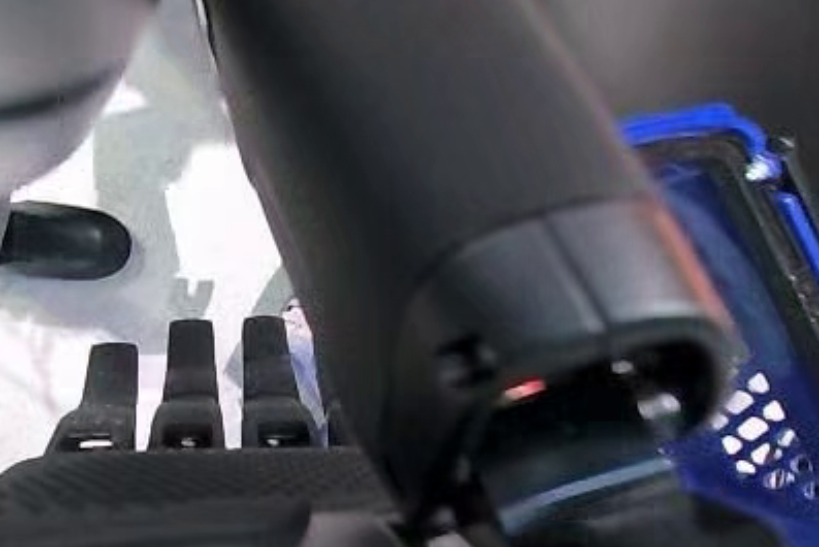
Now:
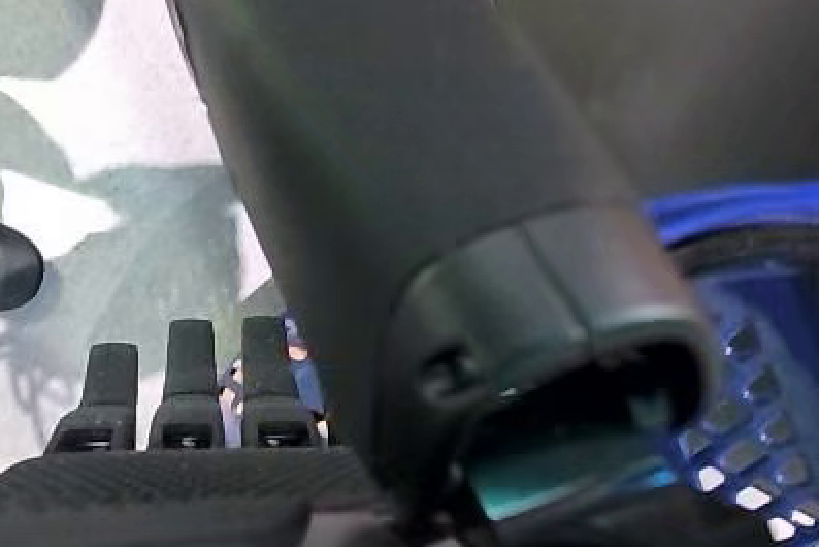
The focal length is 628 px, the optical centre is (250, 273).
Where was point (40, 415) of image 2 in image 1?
hidden
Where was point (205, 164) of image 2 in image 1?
hidden
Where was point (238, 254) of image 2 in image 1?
hidden
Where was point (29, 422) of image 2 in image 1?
hidden
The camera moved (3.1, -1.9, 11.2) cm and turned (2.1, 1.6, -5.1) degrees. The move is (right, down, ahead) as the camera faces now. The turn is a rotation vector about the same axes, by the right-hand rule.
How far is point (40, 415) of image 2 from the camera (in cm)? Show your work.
Match in image 1: hidden, so can't triangulate
Depth by eye ≈ 50.5 cm
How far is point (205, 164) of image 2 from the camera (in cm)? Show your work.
Match in image 1: hidden, so can't triangulate
Depth by eye ≈ 53.3 cm
